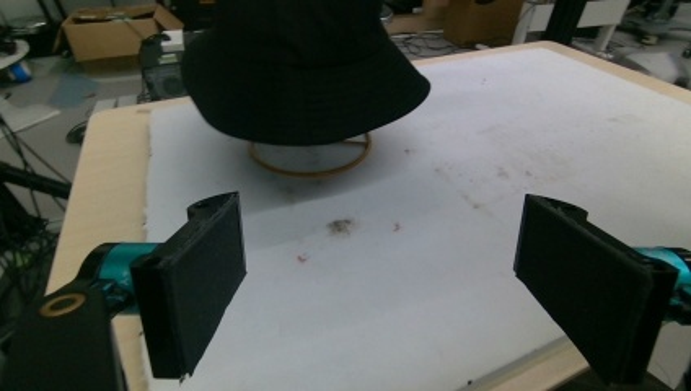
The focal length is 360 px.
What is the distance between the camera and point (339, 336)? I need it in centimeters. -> 27 cm
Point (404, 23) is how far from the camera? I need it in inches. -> 113 in
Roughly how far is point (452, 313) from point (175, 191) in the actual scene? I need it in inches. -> 12 in
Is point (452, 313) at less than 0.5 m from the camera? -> yes
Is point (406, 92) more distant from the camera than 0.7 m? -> no
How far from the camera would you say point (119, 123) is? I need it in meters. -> 0.54 m
